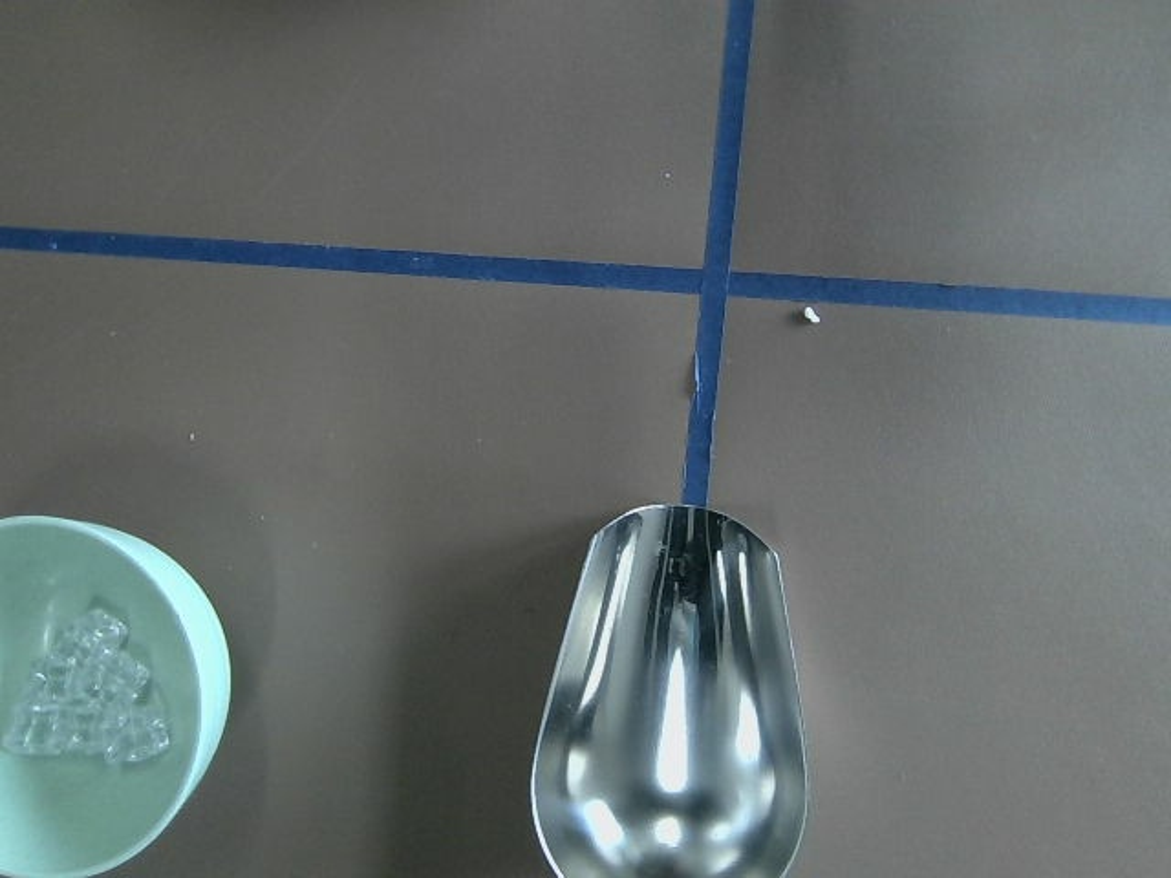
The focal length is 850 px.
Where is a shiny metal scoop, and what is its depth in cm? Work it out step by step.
Pixel: (668, 767)
Endpoints: (549, 691), (796, 691)
Apparent size = 796 − 549 = 247 px
True size ≈ 9.1 cm
Depth = focal length × true size / apparent size = 850 × 9.1 / 247 = 31.3 cm
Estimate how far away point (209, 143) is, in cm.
36.1
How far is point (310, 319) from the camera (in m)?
0.356
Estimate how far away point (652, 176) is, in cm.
33.8
